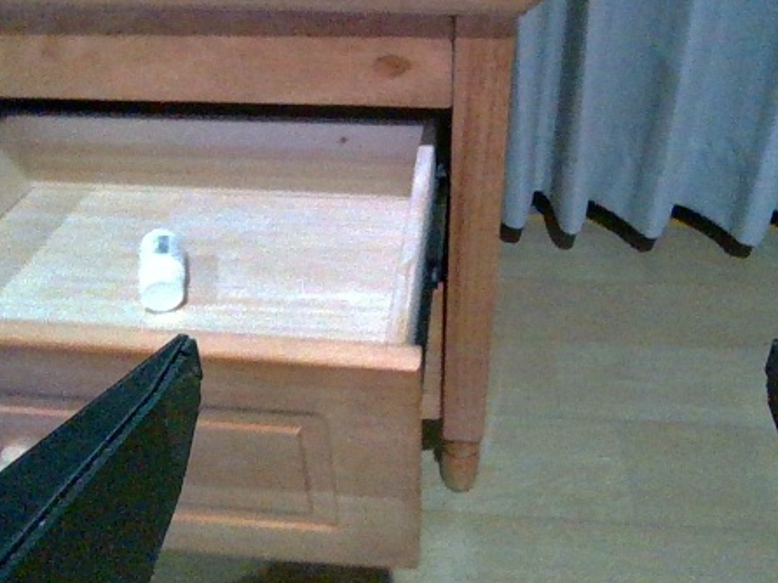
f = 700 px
The camera sees the drawer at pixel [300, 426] at a depth of 305 millimetres.
The gap between the jaw tips and the bottle is about 339 millimetres.
The left/right gap between the gripper fingers and the drawer measures 62 millimetres left.
